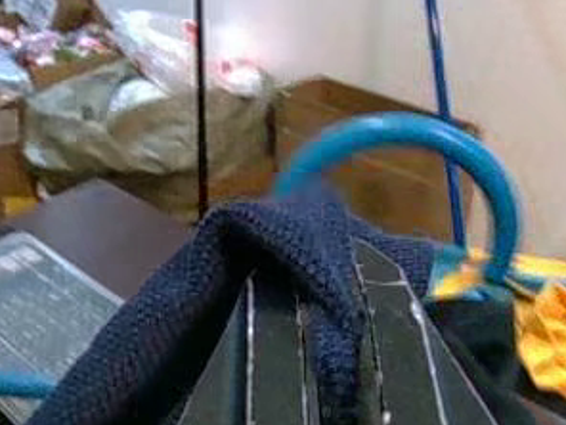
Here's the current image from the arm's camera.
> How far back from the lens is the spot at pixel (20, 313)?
16.9 inches.
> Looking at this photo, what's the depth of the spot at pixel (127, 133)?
63.2 inches.
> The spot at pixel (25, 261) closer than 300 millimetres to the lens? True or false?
False.
